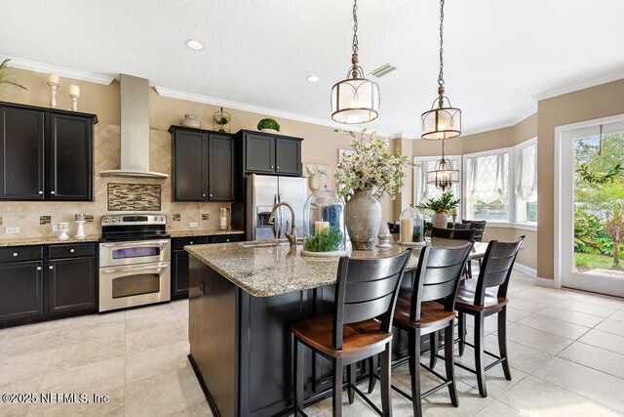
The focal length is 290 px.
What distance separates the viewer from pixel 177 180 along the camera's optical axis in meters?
4.17

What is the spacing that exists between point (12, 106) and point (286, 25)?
311 cm

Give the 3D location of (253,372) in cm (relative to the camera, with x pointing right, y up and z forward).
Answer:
(-31, -87, 154)

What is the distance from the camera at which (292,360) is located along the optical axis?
1671 millimetres

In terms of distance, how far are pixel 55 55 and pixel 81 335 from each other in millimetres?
3128

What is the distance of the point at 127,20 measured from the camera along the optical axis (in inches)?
107

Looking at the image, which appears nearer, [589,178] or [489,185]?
[589,178]

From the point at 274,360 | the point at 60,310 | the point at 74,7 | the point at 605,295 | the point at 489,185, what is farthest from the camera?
the point at 489,185

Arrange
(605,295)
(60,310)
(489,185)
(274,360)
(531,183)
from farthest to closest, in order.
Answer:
(489,185) → (531,183) → (605,295) → (60,310) → (274,360)

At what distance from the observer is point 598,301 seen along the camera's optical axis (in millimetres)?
3818

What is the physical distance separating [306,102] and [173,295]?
3.58 meters

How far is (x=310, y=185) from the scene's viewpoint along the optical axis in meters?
3.33

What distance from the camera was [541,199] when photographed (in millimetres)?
4605

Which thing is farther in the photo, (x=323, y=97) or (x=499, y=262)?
(x=323, y=97)

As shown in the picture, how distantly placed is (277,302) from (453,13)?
9.41 ft

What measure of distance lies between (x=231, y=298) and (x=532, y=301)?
4155mm

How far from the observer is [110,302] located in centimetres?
346

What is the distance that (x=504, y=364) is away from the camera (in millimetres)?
2100

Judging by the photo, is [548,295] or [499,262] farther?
[548,295]

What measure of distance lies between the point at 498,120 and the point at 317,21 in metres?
4.93

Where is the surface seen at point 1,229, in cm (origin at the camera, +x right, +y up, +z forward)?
(-366, -24, 340)

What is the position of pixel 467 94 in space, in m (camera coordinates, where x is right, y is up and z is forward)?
(2.45, 1.80, 4.55)

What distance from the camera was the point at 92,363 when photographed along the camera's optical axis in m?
2.35
